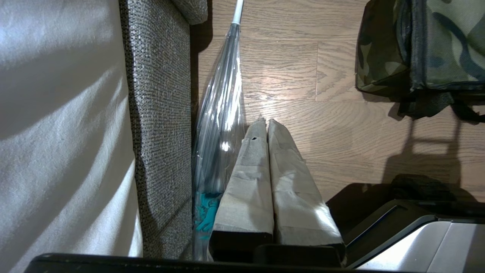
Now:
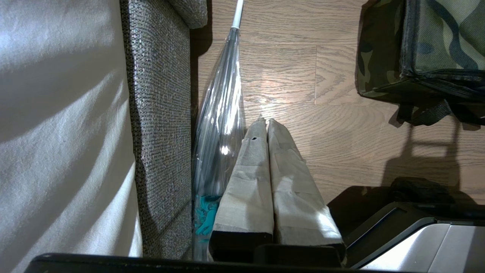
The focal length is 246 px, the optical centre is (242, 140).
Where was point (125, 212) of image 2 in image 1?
[125, 210]
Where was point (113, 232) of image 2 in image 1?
[113, 230]
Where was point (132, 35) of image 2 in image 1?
[131, 30]
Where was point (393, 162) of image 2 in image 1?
[394, 159]
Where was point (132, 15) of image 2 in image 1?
[130, 10]
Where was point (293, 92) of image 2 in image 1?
[293, 88]
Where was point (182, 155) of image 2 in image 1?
[182, 152]
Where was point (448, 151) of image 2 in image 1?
[449, 148]
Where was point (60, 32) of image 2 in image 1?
[57, 27]
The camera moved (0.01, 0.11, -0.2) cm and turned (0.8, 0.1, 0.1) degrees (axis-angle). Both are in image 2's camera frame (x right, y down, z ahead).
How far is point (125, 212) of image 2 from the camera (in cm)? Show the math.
Same point in image 1: (125, 210)
Lens distortion: small
Without the rotation = (125, 210) rotated by (-0.8, -0.1, -0.1) degrees = (124, 214)
Shift in y = 214 − 212 = 2 px, too small to triangulate
Depth ≈ 22.1 cm
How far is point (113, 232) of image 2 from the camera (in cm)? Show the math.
Same point in image 1: (113, 230)
Lens distortion: small
Without the rotation = (113, 230) rotated by (-0.8, -0.1, -0.1) degrees = (112, 234)
Shift in y = 234 − 232 = 2 px, too small to triangulate
Depth ≈ 20.3 cm
